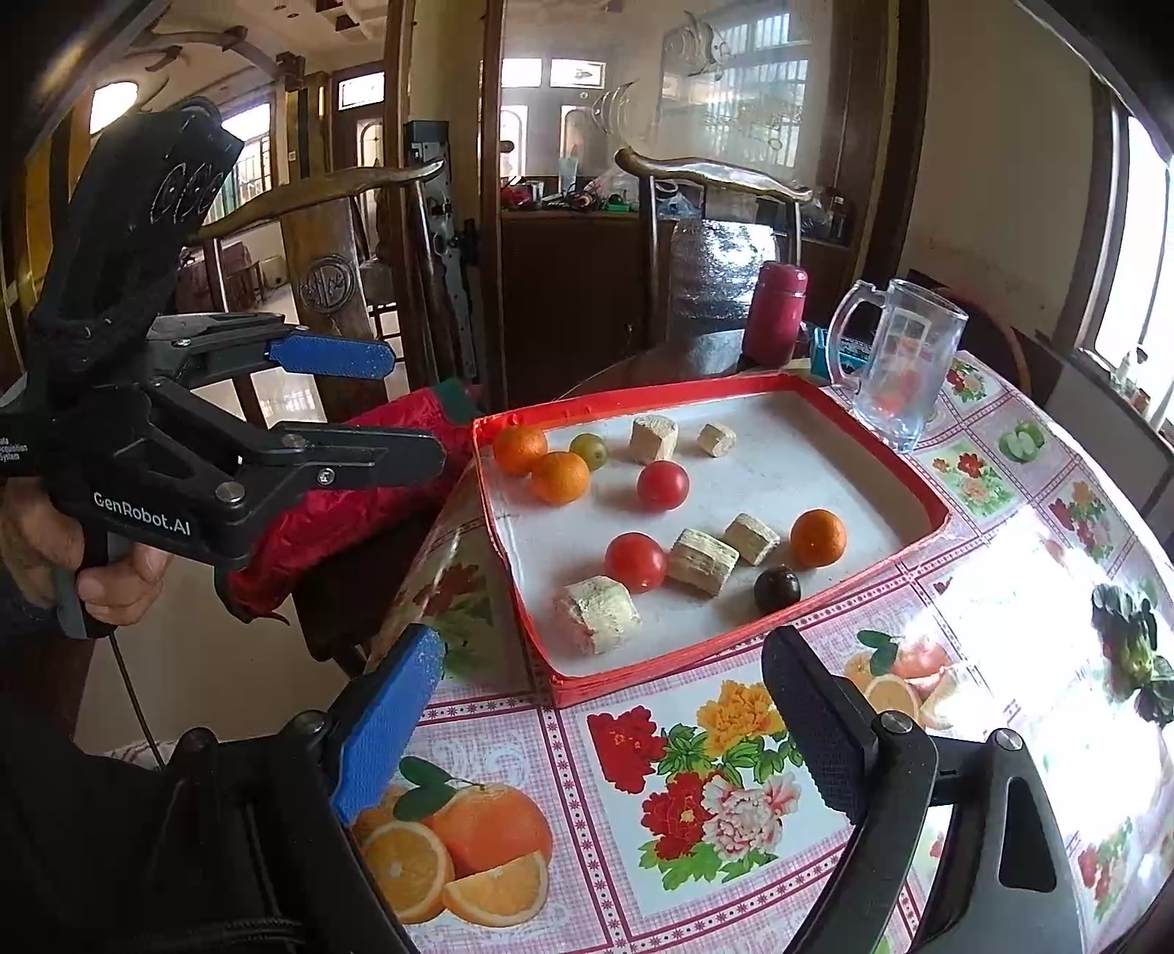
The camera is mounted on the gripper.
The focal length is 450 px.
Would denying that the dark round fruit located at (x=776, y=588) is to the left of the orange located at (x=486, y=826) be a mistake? no
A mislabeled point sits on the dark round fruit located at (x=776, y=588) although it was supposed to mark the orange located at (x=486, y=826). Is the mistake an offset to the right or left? right
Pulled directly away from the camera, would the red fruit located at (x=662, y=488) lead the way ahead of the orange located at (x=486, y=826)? yes
